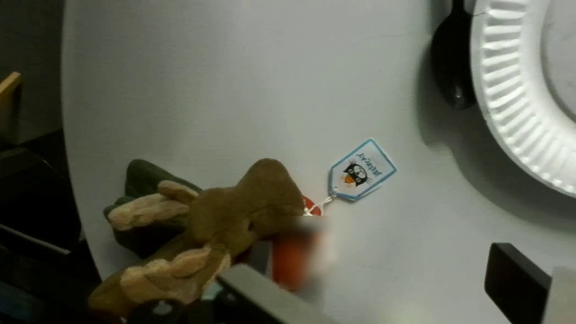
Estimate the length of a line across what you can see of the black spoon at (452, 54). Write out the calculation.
True size ≈ 2.4 cm
Edge pixels: (429, 56), (469, 54)
Size in pixels = √((469 - 429)² + (56 - 54)²) = 40 px
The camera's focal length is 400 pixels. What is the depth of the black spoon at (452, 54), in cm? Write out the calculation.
Depth = focal length · true size / size in pixels = 400 · 2.4 / 40 = 24.0 cm
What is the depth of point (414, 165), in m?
0.303
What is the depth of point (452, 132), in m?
0.287
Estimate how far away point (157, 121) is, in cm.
33.7
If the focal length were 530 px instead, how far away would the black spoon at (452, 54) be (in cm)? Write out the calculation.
Depth = focal length · true size / size in pixels = 530 · 2.4 / 40 = 31.8 cm
